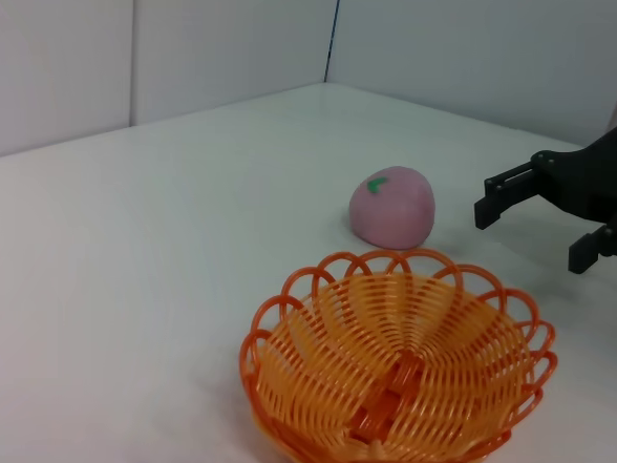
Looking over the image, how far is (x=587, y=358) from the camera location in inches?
14.27

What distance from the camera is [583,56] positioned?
2.500 ft

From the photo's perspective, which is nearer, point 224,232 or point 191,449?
point 191,449

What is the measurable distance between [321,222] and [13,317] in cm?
22.7

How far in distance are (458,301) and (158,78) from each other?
39.6 cm

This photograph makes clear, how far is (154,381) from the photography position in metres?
0.293

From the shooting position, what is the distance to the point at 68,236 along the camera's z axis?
401 mm

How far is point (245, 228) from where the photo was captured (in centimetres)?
44.9

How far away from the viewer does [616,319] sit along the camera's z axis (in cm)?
40.8

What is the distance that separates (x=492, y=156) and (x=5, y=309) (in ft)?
1.723

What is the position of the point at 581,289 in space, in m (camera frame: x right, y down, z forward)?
(0.186, 0.039, 0.440)

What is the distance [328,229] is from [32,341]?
0.224 meters

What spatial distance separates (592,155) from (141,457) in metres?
0.324

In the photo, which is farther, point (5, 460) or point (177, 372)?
point (177, 372)

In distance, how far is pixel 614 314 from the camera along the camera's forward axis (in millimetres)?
415

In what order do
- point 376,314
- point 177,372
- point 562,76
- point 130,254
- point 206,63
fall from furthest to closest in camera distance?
1. point 562,76
2. point 206,63
3. point 130,254
4. point 376,314
5. point 177,372

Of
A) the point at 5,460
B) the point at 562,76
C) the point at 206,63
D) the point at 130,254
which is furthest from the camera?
the point at 562,76

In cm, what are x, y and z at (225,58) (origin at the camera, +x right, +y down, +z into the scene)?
(-8.9, -18.6, 68.8)

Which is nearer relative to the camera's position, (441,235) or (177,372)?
(177,372)

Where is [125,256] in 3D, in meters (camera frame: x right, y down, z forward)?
(-0.111, 0.015, 0.390)

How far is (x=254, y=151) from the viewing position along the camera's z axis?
0.599 meters

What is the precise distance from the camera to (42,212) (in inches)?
16.76

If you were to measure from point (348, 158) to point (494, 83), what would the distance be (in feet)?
0.966
